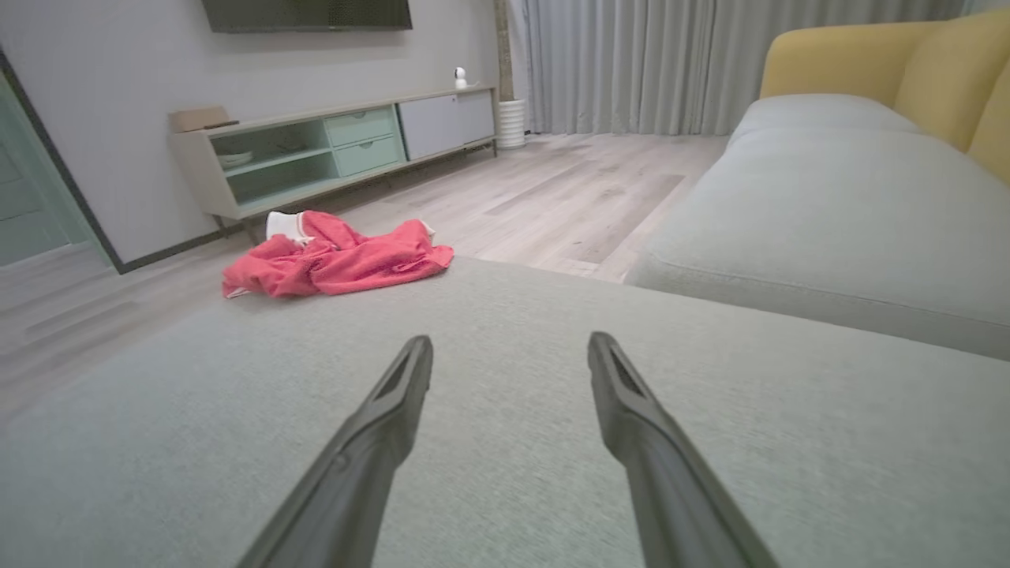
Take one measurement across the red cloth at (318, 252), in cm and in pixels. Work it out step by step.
Physical size ≈ 26.2 cm
Opposite edges: (243, 256), (449, 247)
Size in the image = √((449 − 243)² + (256 − 247)²) = 206 px
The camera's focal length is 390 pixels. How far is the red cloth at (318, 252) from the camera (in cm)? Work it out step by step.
Depth = focal length × physical size / size in the image = 390 × 26.2 / 206 = 49.6 cm
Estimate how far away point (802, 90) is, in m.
2.060
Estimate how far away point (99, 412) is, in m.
0.326
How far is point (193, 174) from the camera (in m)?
1.698
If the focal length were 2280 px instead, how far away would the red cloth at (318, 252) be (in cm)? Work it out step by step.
Depth = focal length × physical size / size in the image = 2280 × 26.2 / 206 = 290.0 cm
